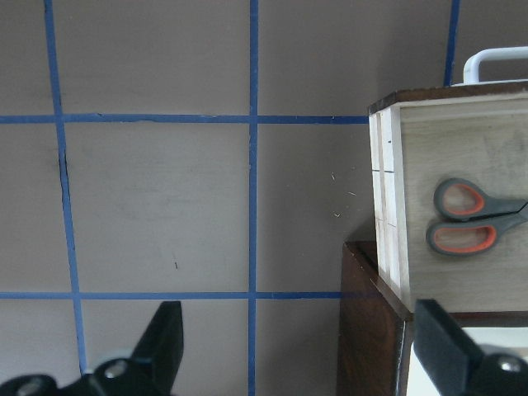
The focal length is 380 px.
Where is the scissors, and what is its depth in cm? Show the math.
Location: (483, 218)
Edge pixels: (471, 254), (484, 192)
Apparent size = √((484 − 471)² + (254 − 192)²) = 63 px
Physical size ≈ 6.3 cm
Depth = focal length × physical size / apparent size = 380 × 6.3 / 63 = 38.0 cm
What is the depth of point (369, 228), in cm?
50.7
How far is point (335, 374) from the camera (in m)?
0.540
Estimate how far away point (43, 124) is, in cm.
48.1
